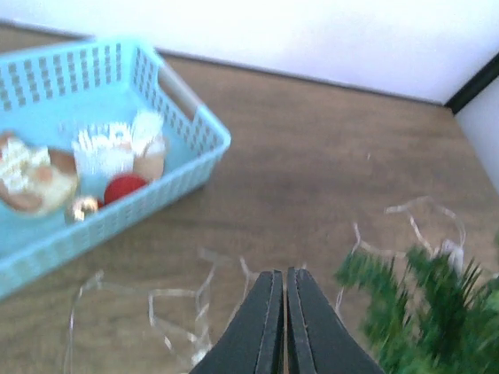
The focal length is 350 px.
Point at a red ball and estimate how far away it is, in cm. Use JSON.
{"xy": [125, 183], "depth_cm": 36.3}
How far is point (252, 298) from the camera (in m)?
0.07
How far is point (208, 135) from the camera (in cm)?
41.9
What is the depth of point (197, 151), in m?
0.45
